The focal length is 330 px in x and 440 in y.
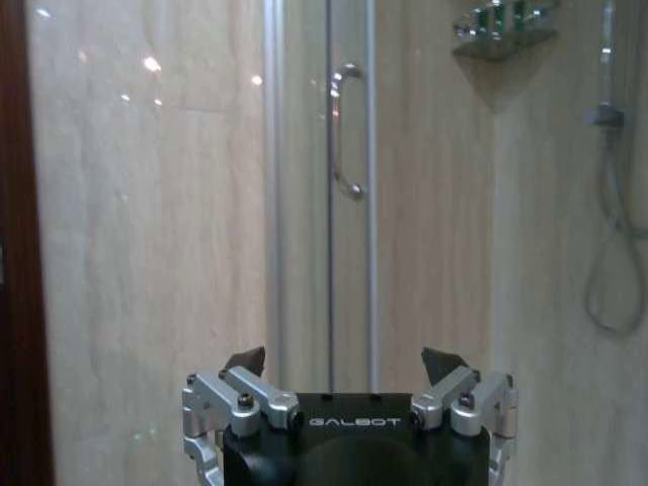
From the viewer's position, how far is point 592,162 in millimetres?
961

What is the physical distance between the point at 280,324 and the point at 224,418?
79.6cm

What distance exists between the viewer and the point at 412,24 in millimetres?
1105

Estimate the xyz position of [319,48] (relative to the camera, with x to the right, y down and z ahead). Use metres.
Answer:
(-0.022, -0.413, 0.901)

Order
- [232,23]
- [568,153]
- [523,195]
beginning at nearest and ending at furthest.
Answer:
[232,23]
[568,153]
[523,195]

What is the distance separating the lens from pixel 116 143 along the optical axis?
0.794 metres

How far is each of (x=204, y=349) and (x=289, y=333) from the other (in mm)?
231

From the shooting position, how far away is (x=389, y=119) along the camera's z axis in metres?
1.088

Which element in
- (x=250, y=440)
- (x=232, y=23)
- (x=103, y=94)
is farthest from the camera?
(x=232, y=23)

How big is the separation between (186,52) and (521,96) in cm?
109.6

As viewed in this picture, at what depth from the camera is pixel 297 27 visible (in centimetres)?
89.8

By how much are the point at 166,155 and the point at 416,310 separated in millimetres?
865

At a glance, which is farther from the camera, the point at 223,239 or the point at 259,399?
the point at 223,239

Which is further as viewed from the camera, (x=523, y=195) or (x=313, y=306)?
(x=523, y=195)

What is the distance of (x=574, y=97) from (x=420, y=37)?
492 millimetres

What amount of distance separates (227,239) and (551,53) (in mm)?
1114

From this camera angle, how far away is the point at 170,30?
2.712 ft

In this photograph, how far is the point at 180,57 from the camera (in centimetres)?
83.8

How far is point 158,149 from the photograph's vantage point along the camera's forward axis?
82.8 cm

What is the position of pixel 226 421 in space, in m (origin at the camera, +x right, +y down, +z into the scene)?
(-0.045, 0.057, 0.146)

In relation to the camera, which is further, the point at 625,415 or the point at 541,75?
the point at 541,75

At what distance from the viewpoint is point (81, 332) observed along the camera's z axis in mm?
786

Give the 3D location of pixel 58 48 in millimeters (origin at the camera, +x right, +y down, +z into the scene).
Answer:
(-611, -343, 746)
